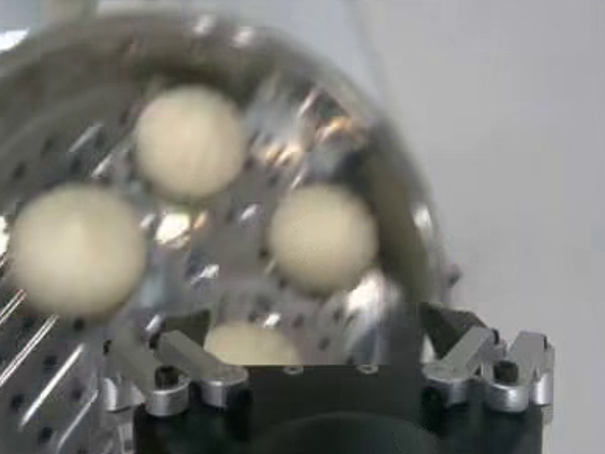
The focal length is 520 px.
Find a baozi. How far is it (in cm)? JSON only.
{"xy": [193, 141], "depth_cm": 32.6}
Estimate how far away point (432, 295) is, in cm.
33.4
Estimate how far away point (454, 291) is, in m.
0.56
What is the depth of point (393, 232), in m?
0.36
